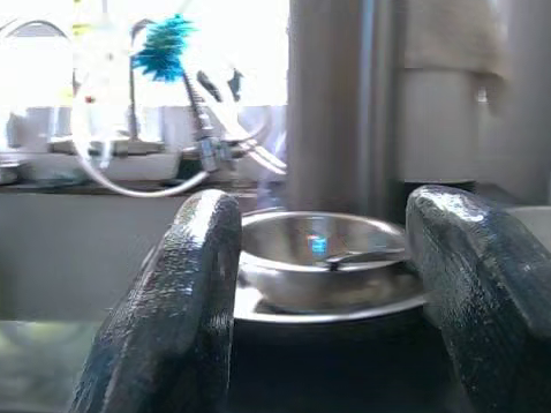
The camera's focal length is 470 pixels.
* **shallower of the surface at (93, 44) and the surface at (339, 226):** The surface at (339, 226)
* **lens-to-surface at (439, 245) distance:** 8 centimeters
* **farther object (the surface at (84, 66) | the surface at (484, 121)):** The surface at (84, 66)
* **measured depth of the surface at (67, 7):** 73 centimeters
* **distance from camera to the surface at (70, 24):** 74 centimeters
